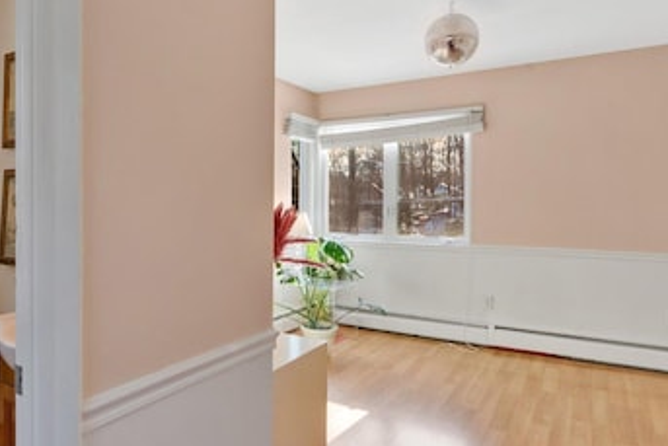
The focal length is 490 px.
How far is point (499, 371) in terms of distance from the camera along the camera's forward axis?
384 centimetres

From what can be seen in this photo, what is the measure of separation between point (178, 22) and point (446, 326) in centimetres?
388

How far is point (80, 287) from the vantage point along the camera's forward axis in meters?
0.84

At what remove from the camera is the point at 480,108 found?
4348mm

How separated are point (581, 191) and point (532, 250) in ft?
1.80

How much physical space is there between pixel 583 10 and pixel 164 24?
2850 mm

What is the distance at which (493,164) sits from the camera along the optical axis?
438 centimetres

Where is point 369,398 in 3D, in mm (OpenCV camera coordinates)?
(171, 1067, 3144)

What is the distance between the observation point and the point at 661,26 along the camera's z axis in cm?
352

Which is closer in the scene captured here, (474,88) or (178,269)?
(178,269)

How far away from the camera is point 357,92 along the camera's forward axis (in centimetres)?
480

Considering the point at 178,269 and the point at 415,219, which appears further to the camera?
the point at 415,219

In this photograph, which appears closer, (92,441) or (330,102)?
(92,441)

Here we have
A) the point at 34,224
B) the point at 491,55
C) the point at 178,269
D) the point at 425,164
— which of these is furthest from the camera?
the point at 425,164

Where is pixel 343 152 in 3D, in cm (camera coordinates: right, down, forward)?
(4, -70, 497)

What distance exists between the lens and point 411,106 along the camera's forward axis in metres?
4.59

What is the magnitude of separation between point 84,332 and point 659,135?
13.6ft

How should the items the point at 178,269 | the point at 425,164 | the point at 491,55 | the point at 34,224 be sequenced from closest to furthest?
the point at 34,224 < the point at 178,269 < the point at 491,55 < the point at 425,164

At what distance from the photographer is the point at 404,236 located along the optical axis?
4.79 m

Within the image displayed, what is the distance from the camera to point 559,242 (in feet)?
13.8

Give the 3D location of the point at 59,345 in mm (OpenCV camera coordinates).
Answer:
(-500, 223, 815)

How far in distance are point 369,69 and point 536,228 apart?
1833mm

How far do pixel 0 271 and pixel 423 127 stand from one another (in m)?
3.57
